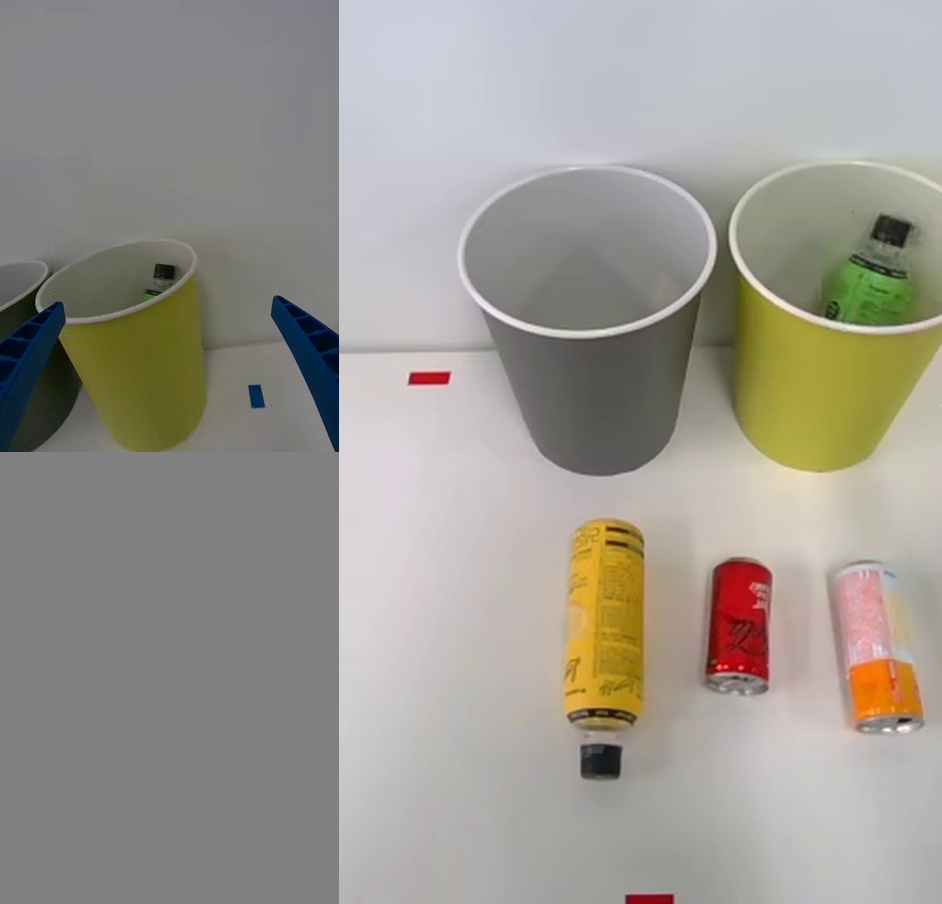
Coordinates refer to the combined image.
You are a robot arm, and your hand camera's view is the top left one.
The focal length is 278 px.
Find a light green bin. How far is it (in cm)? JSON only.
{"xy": [144, 366], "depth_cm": 29.8}
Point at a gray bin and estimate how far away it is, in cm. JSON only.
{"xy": [54, 396], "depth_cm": 40.5}
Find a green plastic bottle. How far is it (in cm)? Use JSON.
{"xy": [160, 283], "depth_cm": 43.0}
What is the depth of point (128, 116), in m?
0.398
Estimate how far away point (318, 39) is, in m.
0.347
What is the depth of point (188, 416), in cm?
35.8
